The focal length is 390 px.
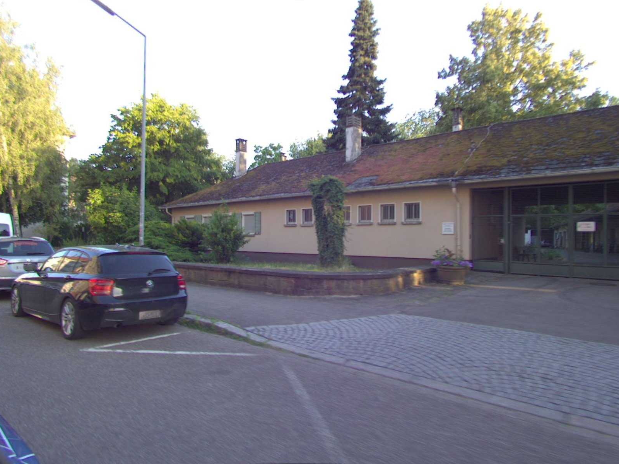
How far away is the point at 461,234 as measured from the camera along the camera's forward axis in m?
14.0

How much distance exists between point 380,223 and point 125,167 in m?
23.7

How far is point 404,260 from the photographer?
1547 centimetres

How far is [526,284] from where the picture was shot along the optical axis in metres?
10.7

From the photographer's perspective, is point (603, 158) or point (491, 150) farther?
point (491, 150)

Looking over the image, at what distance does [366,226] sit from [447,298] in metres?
8.12

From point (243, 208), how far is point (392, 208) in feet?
30.1

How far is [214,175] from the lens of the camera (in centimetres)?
3231

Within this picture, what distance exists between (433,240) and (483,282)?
3841 millimetres

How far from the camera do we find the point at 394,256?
15.7 m

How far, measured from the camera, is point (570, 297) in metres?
8.53

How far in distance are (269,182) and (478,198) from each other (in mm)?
11581

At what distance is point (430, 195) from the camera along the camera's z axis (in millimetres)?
14777

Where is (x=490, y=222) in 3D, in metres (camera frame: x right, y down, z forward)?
(7.20, -0.39, 15.52)

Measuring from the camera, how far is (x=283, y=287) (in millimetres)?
9083

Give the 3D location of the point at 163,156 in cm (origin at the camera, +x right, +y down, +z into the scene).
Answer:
(-1255, -628, 3286)

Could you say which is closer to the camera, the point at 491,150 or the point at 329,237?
the point at 329,237

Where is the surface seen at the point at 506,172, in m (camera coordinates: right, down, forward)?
(6.43, -1.88, 12.72)

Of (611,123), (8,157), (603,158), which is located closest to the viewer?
(603,158)

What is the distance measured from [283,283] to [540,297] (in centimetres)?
568

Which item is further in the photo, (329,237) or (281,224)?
(281,224)

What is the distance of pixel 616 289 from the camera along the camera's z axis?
954cm

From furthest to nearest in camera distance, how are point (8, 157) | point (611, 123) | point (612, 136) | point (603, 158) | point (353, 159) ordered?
1. point (8, 157)
2. point (353, 159)
3. point (611, 123)
4. point (612, 136)
5. point (603, 158)
